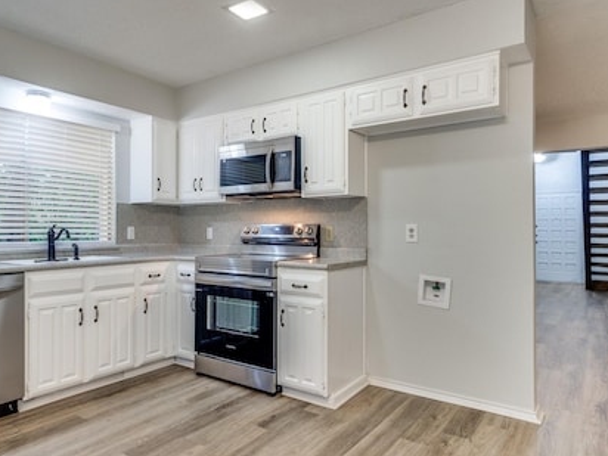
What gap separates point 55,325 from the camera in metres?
2.81

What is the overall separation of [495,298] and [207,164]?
8.37 ft

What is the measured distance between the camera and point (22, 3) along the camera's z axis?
2.49 m

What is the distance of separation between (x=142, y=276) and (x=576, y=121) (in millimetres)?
5335

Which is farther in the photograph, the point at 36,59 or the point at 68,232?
the point at 68,232

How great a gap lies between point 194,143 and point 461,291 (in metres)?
2.60

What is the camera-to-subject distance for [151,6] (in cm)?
264

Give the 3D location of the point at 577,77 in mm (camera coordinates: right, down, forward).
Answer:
(2421, -1351, 4274)

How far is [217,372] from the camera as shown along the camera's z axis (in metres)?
3.37

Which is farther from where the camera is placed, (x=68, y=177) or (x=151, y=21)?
(x=68, y=177)

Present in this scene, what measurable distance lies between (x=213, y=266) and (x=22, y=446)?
169 centimetres

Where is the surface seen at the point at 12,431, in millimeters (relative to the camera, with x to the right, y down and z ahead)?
(-1713, 1197, 2392)

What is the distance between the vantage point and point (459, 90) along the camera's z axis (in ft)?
9.34

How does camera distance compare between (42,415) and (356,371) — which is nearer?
(42,415)

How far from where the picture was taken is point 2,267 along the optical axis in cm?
252

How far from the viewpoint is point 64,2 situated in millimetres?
2514

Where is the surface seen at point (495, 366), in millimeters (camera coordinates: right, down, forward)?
(1215, 897, 3010)

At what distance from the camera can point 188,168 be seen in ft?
13.4

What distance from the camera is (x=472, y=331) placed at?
10.1 ft

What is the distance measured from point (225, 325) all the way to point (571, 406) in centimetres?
245

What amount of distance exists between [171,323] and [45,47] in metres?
2.37
